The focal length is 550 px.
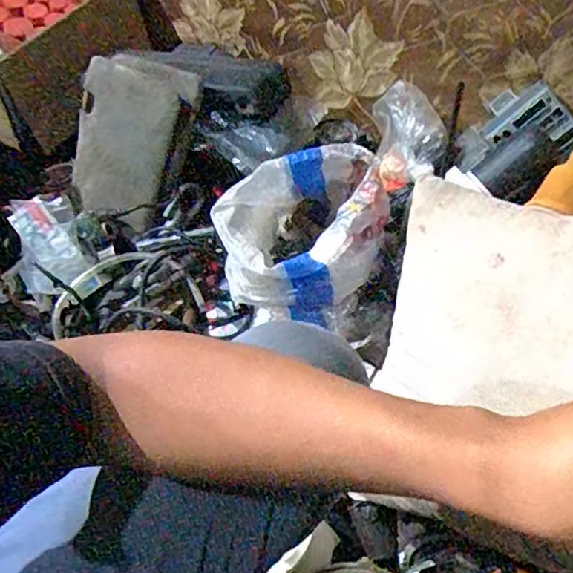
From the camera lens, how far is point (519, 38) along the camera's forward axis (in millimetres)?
772

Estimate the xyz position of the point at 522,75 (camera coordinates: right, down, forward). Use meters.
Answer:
(0.342, -0.306, 0.799)

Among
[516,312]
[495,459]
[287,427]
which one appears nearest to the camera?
[495,459]

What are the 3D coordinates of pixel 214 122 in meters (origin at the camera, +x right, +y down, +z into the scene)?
(-0.107, -0.244, 0.820)

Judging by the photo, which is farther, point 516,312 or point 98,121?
point 98,121

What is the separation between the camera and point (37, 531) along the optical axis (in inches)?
15.20

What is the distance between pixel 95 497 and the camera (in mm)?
375

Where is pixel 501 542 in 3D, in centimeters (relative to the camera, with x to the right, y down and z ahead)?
(24.4, 29.1, 62.6)

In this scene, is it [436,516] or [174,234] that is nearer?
[436,516]

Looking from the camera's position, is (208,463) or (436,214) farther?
(436,214)

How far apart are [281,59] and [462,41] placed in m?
0.317

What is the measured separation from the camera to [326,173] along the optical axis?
2.585 ft

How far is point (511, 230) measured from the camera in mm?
589

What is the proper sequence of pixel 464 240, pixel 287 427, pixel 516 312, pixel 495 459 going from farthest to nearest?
pixel 464 240
pixel 516 312
pixel 287 427
pixel 495 459

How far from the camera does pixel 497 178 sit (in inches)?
30.86

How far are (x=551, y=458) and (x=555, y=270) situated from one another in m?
0.361

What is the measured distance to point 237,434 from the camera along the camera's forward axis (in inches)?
11.82

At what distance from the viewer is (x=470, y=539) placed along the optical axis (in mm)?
635

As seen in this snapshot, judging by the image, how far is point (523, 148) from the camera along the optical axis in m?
0.765

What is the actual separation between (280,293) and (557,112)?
1.510ft

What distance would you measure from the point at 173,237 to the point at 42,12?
1.648 ft

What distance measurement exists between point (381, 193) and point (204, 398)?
1.569ft

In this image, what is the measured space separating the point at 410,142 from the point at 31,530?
70.4 centimetres
